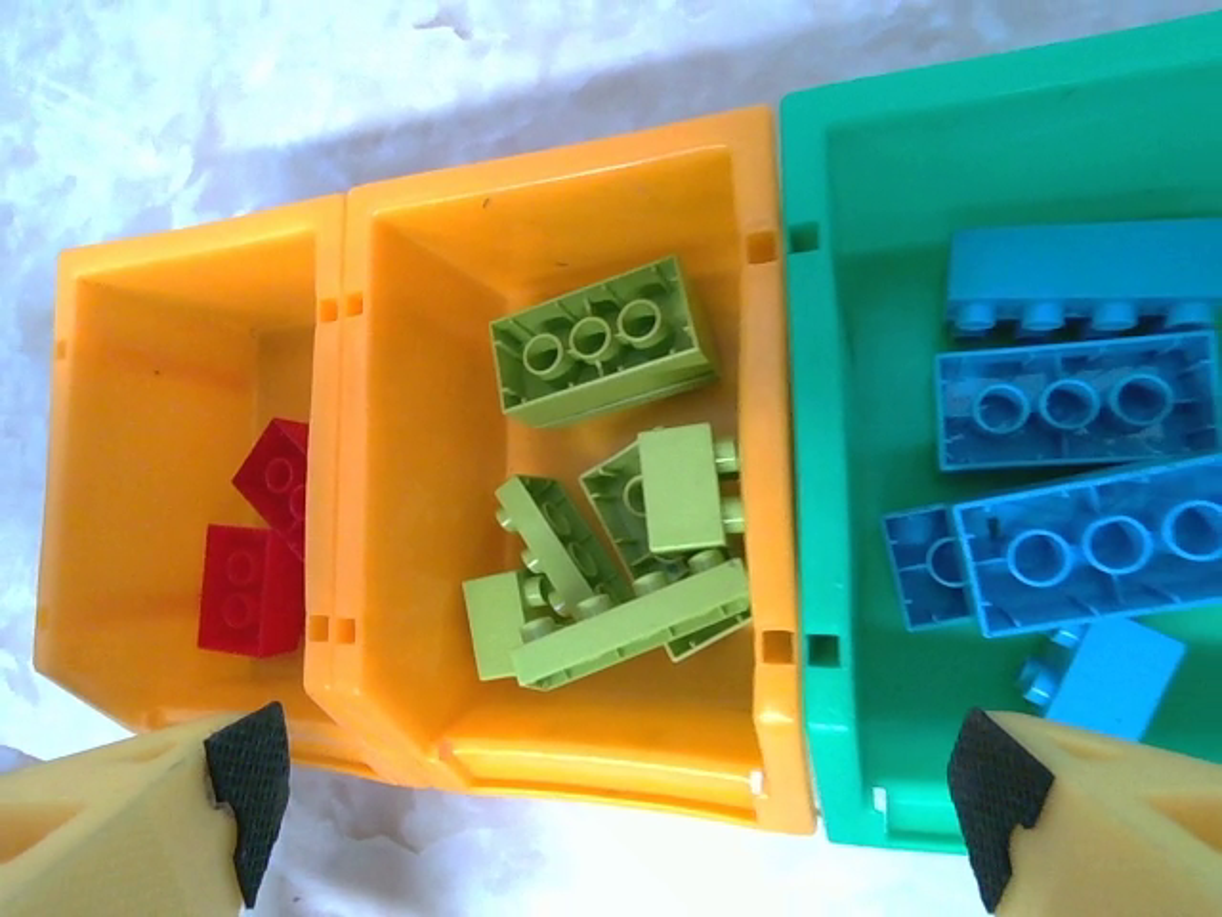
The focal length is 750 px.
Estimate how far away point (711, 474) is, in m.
0.19
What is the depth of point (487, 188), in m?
0.20
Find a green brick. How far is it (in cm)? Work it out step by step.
Pixel: (621, 342)
Edge pixels: (498, 383), (701, 315)
Size in the image = sqrt((701 - 498)**2 + (383 - 315)**2) = 214 px
Actual size ~ 6.6 cm
Depth = focal length * actual size / size in the image = 750 * 6.6 / 214 = 23.1 cm
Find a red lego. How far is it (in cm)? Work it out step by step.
Pixel: (252, 602)
Edge pixels: (248, 656), (259, 530)
Size in the image = sqrt((259 - 248)**2 + (656 - 530)**2) = 126 px
Actual size ~ 4.8 cm
Depth = focal length * actual size / size in the image = 750 * 4.8 / 126 = 28.6 cm
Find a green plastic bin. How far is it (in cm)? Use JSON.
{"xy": [1096, 128], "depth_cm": 16.0}
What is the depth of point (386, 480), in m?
0.21
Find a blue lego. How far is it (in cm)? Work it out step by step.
Pixel: (1089, 549)
Edge pixels: (1085, 476), (1107, 615)
Size in the image = sqrt((1107 - 1085)**2 + (615 - 476)**2) = 141 px
Actual size ~ 3.2 cm
Depth = focal length * actual size / size in the image = 750 * 3.2 / 141 = 17.0 cm
